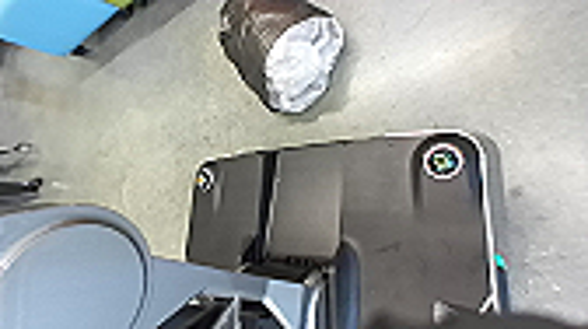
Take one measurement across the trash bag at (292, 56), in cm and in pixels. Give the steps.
Physical size ≈ 30.5 cm
Endpoints: (229, 56), (334, 56)
Apparent size = 334 − 229 = 105 px
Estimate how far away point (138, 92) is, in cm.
146.3
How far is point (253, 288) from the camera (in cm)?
42.5
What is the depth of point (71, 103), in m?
1.84
